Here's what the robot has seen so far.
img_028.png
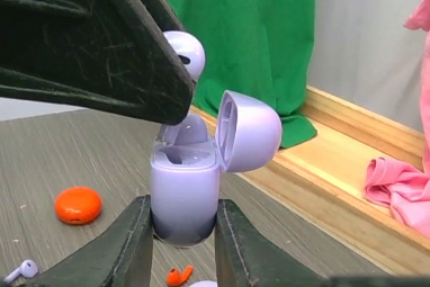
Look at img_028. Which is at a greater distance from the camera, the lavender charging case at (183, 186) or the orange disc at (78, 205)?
The orange disc
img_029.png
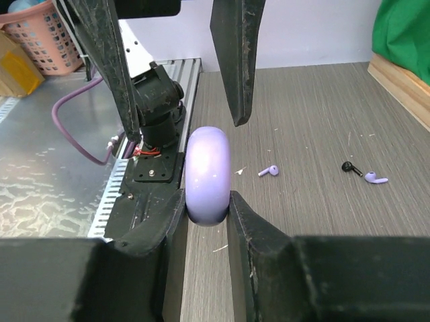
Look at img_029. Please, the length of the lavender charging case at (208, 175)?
0.046m
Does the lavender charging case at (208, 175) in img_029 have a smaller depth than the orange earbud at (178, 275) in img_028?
Yes
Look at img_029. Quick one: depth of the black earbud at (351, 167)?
0.416m
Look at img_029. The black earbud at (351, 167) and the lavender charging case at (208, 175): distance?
0.377m
